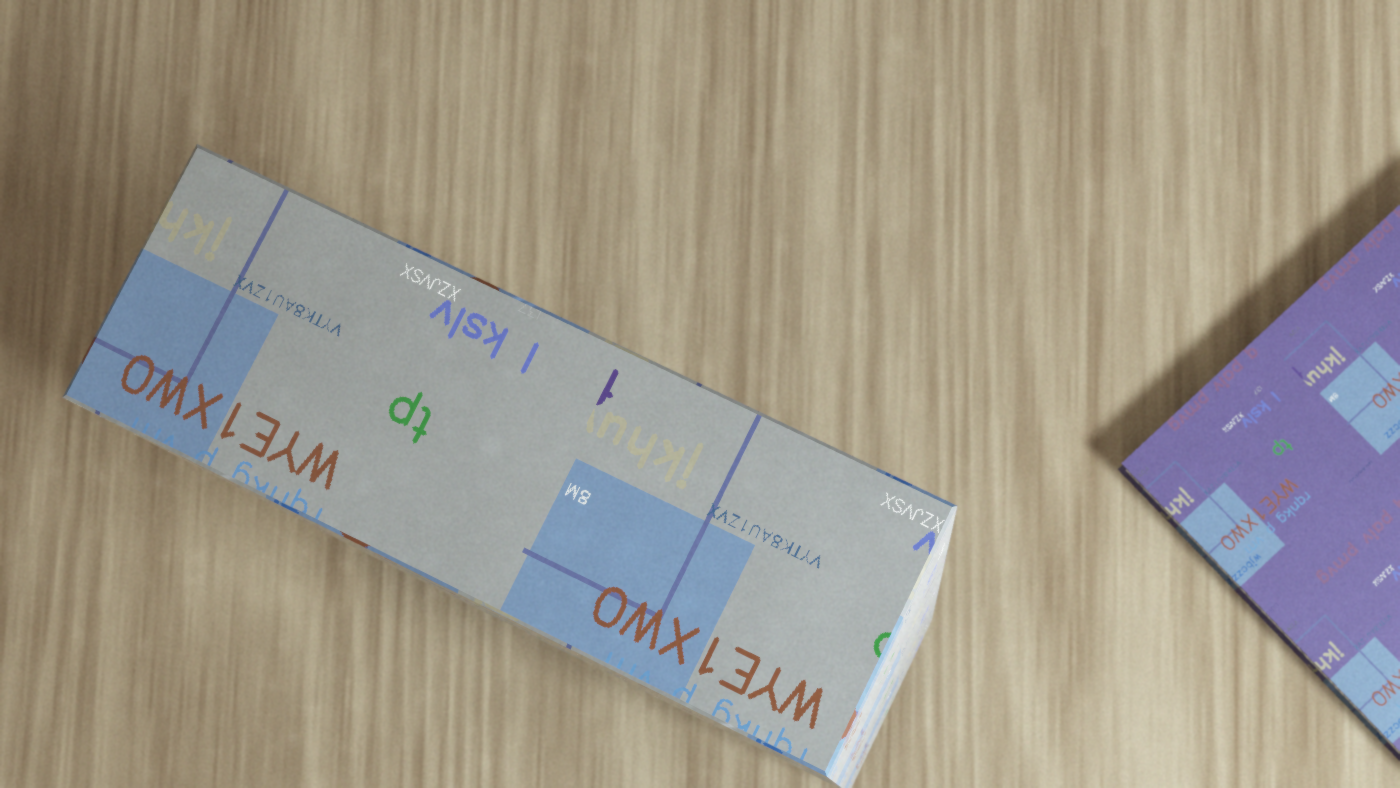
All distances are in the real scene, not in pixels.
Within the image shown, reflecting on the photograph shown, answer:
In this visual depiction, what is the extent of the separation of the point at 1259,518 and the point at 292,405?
0.38 m

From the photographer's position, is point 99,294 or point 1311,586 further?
point 99,294

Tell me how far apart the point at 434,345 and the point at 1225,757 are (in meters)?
0.37

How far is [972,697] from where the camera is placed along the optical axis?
81.0 cm

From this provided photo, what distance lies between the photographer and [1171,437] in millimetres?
805

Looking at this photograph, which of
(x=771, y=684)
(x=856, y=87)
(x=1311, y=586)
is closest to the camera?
(x=771, y=684)

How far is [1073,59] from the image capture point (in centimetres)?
84.3

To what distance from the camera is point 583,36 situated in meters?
0.86

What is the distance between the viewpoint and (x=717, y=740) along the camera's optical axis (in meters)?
0.81

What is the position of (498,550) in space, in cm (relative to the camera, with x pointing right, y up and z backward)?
(-4.2, -3.2, -52.4)

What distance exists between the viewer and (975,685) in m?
0.81

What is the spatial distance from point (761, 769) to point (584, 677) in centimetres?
6.5

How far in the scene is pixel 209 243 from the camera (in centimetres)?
54.0

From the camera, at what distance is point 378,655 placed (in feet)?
2.71

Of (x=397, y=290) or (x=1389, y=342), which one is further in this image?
(x=1389, y=342)

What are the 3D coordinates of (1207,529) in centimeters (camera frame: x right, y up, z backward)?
(16.1, -4.3, -79.9)

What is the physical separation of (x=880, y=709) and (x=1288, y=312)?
21.1cm
